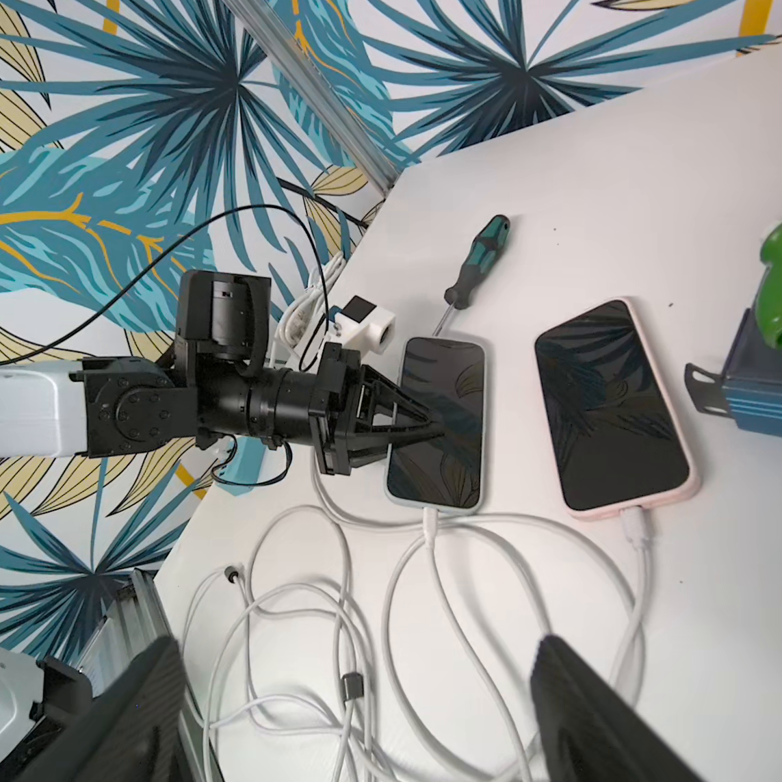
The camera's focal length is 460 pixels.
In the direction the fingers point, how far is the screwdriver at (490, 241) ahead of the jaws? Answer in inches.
16.2 inches
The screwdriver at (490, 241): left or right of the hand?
Right
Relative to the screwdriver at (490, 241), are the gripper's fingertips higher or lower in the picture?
Lower
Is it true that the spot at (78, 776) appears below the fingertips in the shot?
Yes
